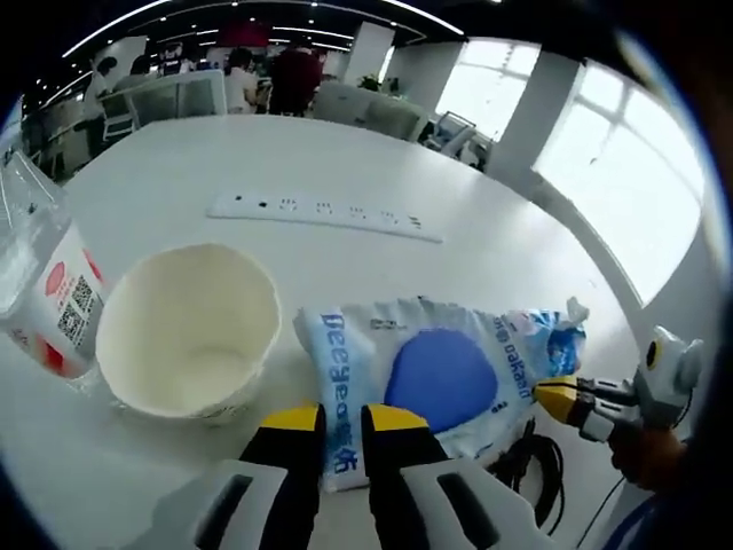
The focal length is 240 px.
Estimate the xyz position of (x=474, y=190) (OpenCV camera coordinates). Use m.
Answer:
(0.247, -0.206, 0.436)

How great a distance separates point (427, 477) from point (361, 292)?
160 mm

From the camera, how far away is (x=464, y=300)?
226 mm

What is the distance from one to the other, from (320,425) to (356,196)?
0.905 feet

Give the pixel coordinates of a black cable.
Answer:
(522, 463)

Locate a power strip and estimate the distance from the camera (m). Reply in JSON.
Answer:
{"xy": [324, 213], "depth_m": 0.260}

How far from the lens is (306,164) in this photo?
0.333 meters

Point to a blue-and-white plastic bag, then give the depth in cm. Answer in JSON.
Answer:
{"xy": [440, 374], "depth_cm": 14.8}

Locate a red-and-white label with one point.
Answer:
(46, 298)

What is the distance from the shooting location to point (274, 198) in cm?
26.0

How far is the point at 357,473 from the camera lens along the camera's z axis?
87 millimetres

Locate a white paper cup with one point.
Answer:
(188, 332)

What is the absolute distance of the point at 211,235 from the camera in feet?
0.675

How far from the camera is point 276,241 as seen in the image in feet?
0.718

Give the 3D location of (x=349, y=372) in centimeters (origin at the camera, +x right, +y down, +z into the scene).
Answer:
(-0.3, 4.2, 11.7)

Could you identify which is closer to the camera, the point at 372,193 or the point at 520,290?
the point at 520,290

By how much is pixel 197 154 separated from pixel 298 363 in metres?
0.412

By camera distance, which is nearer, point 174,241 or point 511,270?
point 174,241

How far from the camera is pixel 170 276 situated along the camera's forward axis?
9.4 centimetres

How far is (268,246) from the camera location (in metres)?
0.213

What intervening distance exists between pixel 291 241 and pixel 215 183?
161 millimetres

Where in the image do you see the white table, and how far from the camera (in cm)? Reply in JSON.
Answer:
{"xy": [344, 159], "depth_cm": 37.1}

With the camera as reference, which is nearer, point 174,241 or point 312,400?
point 312,400
